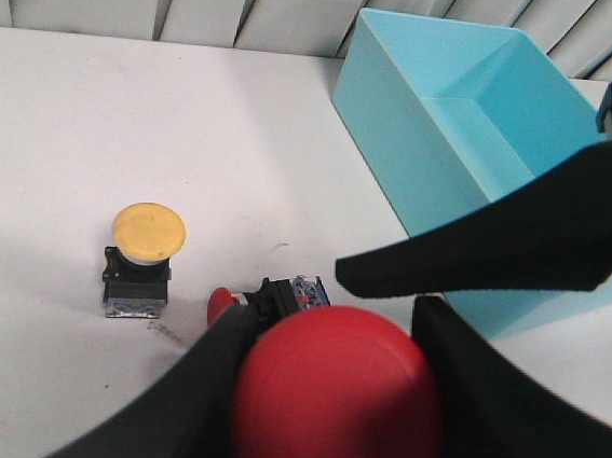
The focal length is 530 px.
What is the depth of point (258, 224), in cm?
40.8
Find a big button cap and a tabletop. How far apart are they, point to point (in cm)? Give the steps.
Big button cap: at (336, 405), depth ≈ 9.2 cm
Tabletop: at (130, 119), depth ≈ 41.9 cm
Difference in the image plane ≈ 20.0 cm
Depth difference = 41.9 - 9.2 = 32.7 cm
Distance = √(difference in the image plane² + depth difference²) = √(20.0² + 32.7²) = 38.3 cm
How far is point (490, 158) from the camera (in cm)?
58.0
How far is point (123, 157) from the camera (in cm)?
39.5
